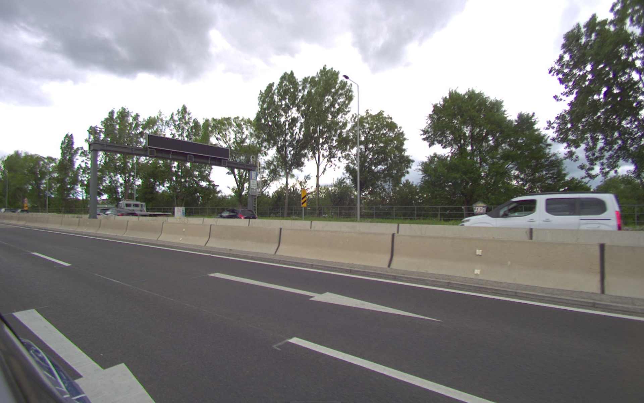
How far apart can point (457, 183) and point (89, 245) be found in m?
25.9

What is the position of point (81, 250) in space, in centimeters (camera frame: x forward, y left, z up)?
(1227, 864, -176)

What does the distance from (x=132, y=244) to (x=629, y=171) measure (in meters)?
31.1

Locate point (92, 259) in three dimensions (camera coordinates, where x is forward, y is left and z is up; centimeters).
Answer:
(987, 662, -170)

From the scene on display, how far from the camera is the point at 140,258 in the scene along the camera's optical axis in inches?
396

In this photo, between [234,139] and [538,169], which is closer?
[538,169]

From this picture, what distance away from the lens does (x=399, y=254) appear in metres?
7.15

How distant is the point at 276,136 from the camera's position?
37.4 meters

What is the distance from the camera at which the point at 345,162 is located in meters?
37.5

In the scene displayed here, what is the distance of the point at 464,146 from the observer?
92.6ft

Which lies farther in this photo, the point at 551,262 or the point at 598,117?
the point at 598,117

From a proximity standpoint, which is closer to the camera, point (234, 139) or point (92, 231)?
point (92, 231)

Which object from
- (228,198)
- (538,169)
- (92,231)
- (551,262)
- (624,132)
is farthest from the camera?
(228,198)

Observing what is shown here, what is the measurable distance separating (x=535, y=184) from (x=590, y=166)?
440 cm

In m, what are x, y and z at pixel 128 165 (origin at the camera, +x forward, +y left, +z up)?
(62.57, 35.28, 6.42)

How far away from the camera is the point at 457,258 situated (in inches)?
253

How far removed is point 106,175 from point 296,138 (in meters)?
42.0

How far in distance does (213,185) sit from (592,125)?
5485 centimetres

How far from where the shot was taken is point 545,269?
5.55 m

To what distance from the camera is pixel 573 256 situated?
5338 millimetres

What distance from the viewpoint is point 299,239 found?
29.6ft

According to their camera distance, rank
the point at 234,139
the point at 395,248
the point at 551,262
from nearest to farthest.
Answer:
the point at 551,262 < the point at 395,248 < the point at 234,139

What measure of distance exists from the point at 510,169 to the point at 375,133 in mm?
11809
